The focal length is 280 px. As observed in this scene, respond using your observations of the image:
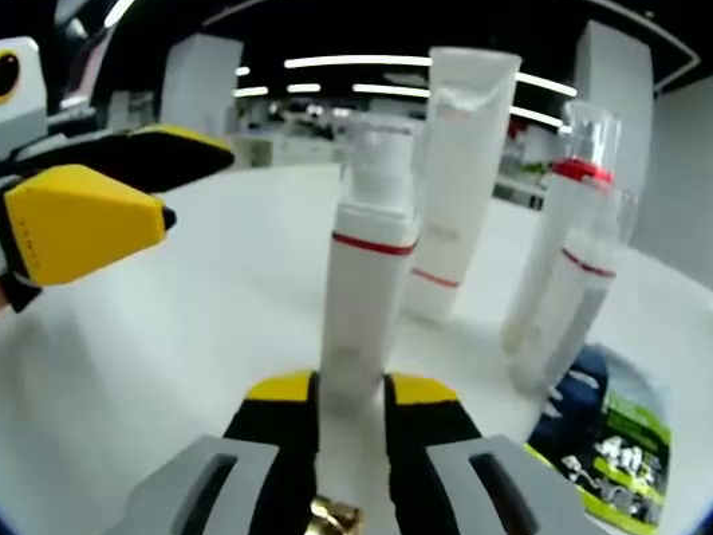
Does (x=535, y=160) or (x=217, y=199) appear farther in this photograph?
(x=535, y=160)

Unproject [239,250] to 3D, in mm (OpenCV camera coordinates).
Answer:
(-116, -16, 266)

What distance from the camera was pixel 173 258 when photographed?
0.753ft

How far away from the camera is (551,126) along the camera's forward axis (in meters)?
3.59

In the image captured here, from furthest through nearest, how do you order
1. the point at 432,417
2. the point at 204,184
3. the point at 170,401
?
the point at 204,184, the point at 170,401, the point at 432,417

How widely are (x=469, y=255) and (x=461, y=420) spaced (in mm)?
124

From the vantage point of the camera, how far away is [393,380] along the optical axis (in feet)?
0.33

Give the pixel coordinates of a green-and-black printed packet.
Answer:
[614,457]

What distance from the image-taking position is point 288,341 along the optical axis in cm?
16.5

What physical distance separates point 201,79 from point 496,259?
15.217 ft

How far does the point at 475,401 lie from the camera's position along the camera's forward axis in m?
0.14

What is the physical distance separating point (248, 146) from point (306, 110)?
1.79m

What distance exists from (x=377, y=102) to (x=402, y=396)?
5.20 metres

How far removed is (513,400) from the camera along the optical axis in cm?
13.5

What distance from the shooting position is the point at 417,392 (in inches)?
3.63

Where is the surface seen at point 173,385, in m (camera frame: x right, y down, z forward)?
(-0.093, 0.062, 0.115)

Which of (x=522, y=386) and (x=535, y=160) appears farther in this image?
(x=535, y=160)

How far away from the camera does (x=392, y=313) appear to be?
9.7 centimetres
